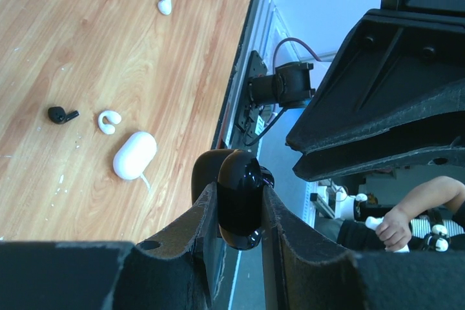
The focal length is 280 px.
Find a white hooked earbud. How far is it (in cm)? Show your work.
Position in the image: (113, 116)
Edge pixels: (102, 131), (114, 111)
Size in pixels = √((114 - 102)² + (131 - 111)²) = 23 px
Real size ≈ 2.7 cm
Depth = focal length × real size / size in pixels = 280 × 2.7 / 23 = 32.9 cm
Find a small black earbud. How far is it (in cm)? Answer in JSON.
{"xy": [58, 116], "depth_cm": 27.6}
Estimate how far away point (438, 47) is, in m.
0.131
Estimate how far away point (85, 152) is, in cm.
30.9
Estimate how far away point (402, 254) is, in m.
0.035
